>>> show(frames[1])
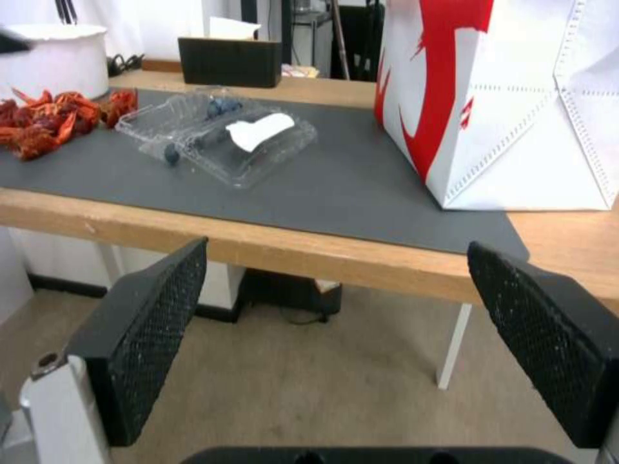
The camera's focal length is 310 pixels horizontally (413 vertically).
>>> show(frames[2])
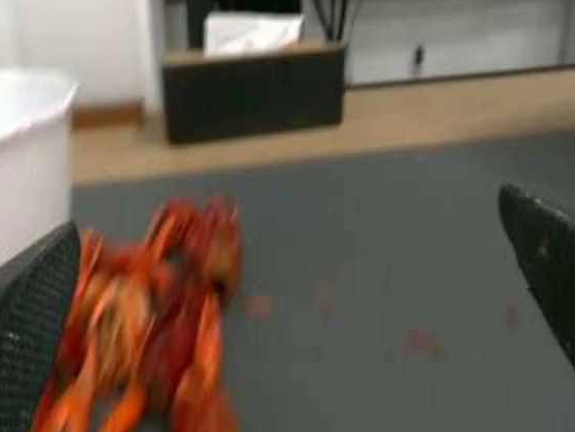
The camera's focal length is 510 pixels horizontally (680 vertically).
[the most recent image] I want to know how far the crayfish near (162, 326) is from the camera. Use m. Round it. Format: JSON {"value_m": 0.28}
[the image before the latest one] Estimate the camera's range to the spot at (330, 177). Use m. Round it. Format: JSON {"value_m": 0.38}
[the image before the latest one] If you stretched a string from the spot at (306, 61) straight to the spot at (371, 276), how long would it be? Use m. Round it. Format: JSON {"value_m": 1.81}
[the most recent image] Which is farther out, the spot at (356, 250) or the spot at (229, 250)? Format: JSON {"value": "spot at (356, 250)"}
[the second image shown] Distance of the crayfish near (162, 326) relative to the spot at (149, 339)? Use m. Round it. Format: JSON {"value_m": 0.01}
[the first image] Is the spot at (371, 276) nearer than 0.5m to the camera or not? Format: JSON {"value": true}
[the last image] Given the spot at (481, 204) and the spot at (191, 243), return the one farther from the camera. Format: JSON {"value": "spot at (481, 204)"}
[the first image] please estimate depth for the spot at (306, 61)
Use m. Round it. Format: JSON {"value_m": 1.87}
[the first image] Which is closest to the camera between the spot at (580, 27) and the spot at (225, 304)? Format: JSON {"value": "spot at (580, 27)"}
